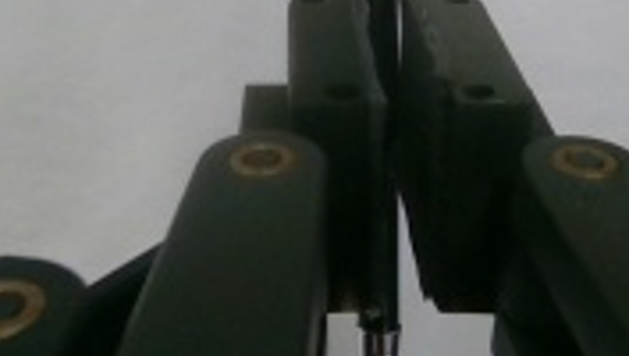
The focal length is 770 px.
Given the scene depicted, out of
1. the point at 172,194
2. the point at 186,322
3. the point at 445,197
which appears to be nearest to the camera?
the point at 186,322

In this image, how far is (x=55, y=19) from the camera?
161 mm

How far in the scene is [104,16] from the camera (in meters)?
0.16

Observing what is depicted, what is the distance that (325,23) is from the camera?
9.9 centimetres

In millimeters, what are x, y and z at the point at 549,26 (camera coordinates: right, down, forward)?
(54, -35, 175)

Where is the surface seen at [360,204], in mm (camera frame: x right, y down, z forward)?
(5, 3, 89)

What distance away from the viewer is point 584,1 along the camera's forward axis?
6.95 inches

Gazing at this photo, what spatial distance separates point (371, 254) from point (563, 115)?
0.10 m

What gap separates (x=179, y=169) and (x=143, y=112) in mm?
14

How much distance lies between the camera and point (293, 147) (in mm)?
82

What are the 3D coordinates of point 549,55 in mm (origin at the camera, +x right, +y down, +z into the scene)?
(54, -28, 174)

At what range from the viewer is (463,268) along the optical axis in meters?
0.09

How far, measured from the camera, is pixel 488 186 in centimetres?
8.6

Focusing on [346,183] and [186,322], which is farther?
[346,183]

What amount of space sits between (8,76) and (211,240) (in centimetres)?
10.9

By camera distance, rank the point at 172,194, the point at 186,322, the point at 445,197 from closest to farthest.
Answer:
1. the point at 186,322
2. the point at 445,197
3. the point at 172,194

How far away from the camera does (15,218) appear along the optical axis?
156mm

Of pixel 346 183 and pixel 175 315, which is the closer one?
pixel 175 315

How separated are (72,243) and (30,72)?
0.04m

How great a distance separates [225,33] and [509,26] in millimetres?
64

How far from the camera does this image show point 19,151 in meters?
0.16

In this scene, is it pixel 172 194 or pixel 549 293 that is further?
pixel 172 194
